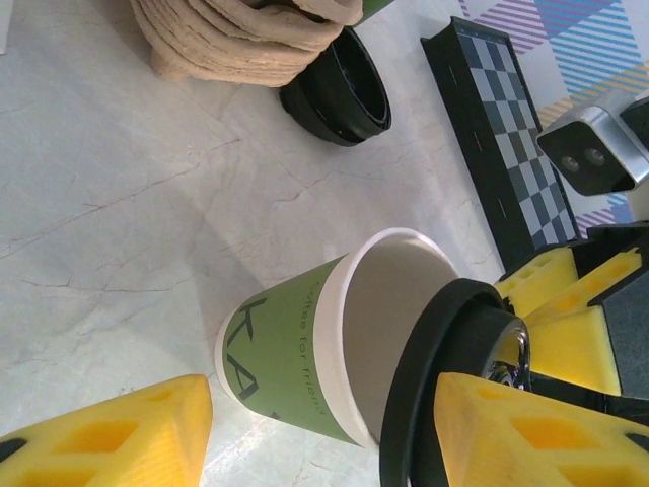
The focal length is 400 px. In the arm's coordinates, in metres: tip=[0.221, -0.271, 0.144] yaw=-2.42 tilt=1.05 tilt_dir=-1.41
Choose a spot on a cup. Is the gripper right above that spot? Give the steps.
Cup: at (294, 355)
Going straight down, the gripper lands at: (134, 399)
Error right in the picture ~ 0.027 m
Error up in the picture ~ 0.015 m
Picture right, in the arm's axes = (cos(yaw), sin(yaw)) = (cos(-2.42), sin(-2.42)) = (-0.751, -0.661)
Picture up, in the arm's axes = (-sin(yaw), cos(yaw)) = (0.661, -0.751)
Move = error right * picture right + error up * picture up = 0.027 * (-0.751, -0.661) + 0.015 * (0.661, -0.751) = (-0.010, -0.029) m
Target = tip + move = (0.221, -0.271) + (-0.010, -0.029) = (0.211, -0.300) m
Length of the move = sqrt((-0.010)**2 + (-0.029)**2) = 0.031 m
Lined up (within 0.02 m)? 0.031 >= 0.02, so no
